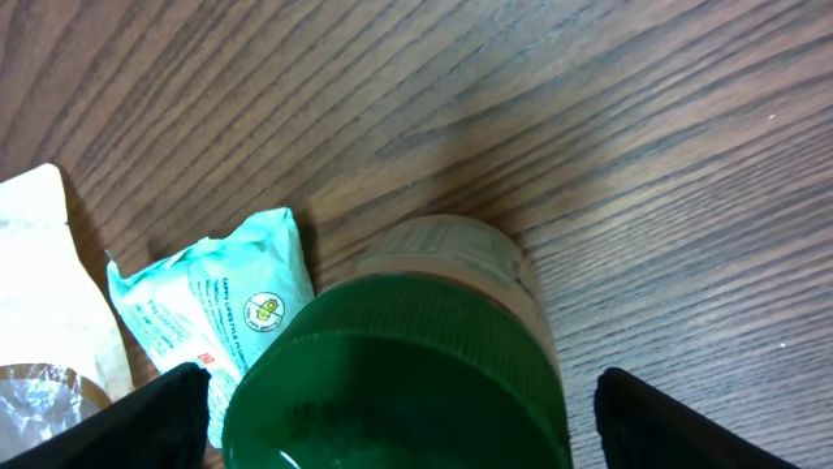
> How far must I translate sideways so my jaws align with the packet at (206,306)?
0.067 m to the left
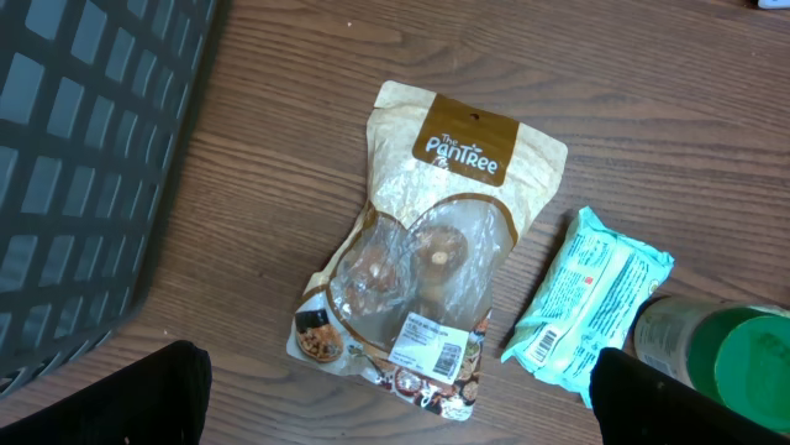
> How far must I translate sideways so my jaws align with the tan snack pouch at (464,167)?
0.049 m to the right
